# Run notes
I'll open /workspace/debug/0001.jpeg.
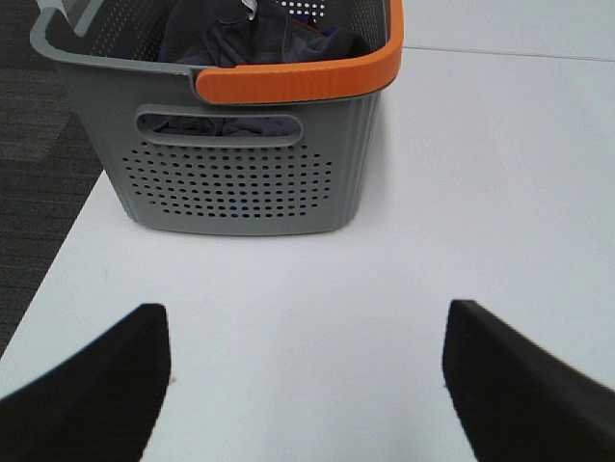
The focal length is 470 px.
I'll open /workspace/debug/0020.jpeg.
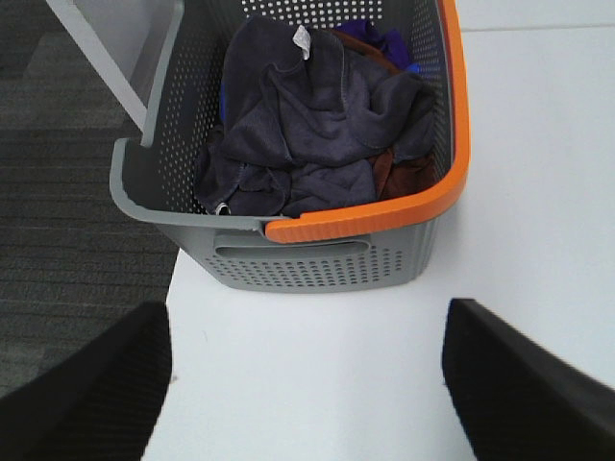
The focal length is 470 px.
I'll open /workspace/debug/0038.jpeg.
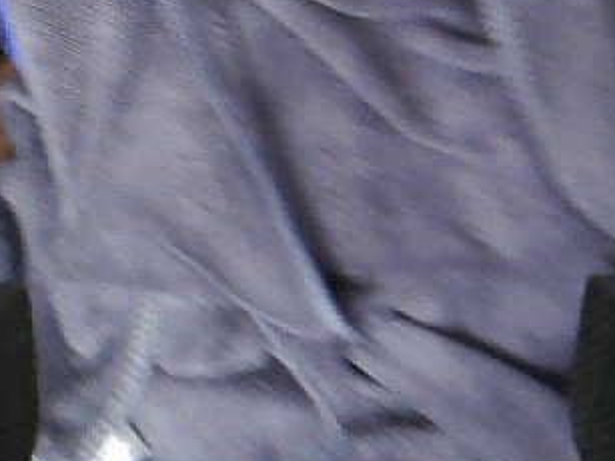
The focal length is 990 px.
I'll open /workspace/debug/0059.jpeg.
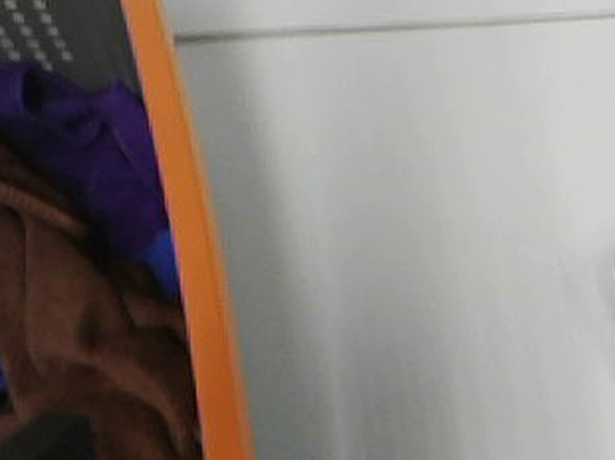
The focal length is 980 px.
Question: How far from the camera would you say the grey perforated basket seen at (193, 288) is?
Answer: 24.9 cm

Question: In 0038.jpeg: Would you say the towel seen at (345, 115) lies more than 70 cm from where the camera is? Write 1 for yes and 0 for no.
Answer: 0

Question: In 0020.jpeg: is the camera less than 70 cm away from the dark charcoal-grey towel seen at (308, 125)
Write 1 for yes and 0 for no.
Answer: 1

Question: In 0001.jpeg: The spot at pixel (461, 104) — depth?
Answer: 60.5 cm

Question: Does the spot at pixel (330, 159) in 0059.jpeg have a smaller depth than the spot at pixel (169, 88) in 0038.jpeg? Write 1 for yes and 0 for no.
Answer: 0

